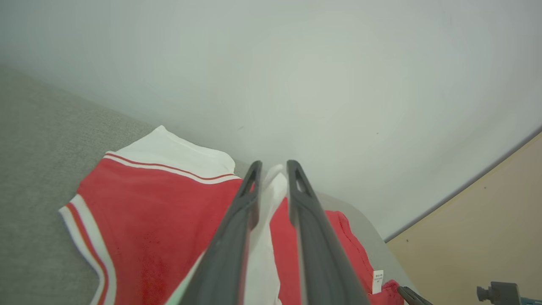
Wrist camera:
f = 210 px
Prompt: Could you check which is nearer to the camera, the point at (380, 118) or the point at (69, 33)? Answer in JSON.
Response: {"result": "point at (69, 33)"}

Prompt: Would you say the point at (342, 189) is behind the point at (316, 41), depth-wise, from the camera's view? Answer in JSON.
Response: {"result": true}

Prompt: When you look at this photo, can you tell me which of the two, the point at (426, 126) or the point at (303, 80), is positioned farther away from the camera that took it? Answer in JSON.
Response: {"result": "point at (426, 126)"}

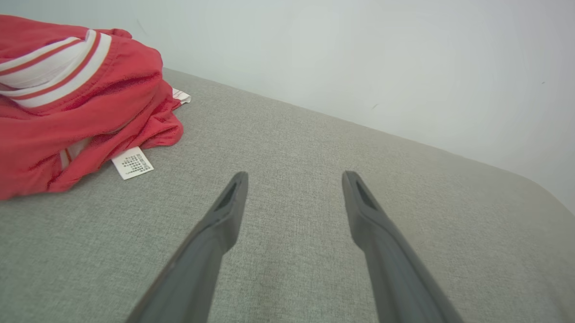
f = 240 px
Prompt: Could you check which is nearer to the camera, the point at (375, 137) or the garment @ (55, 108)? Answer in JSON.
Response: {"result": "garment @ (55, 108)"}

Prompt: Would you say the point at (438, 128) is behind the point at (470, 280), depth-wise, from the camera's view? Answer in JSON.
Response: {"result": true}

Prompt: When you look at this photo, can you tell me which of the two, the point at (167, 231) or the point at (437, 23), is positioned farther away from the camera that took it? Answer in JSON.
Response: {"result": "point at (437, 23)"}

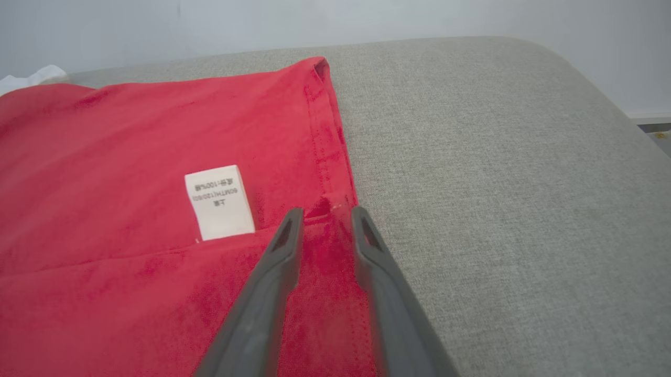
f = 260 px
Prompt: Could you check which is nearer to the camera, the white care label @ (219, 201) or the point at (382, 142)? Answer in JSON.
Response: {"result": "white care label @ (219, 201)"}

Prompt: Would you say the point at (322, 138) is behind the point at (490, 236), depth-wise, from the camera's view? Answer in JSON.
Response: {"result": true}

Prompt: When you look at this photo, can you tell me which of the two, the point at (543, 79) or the point at (79, 140), is positioned farther away from the camera that took it? Answer in JSON.
Response: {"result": "point at (543, 79)"}

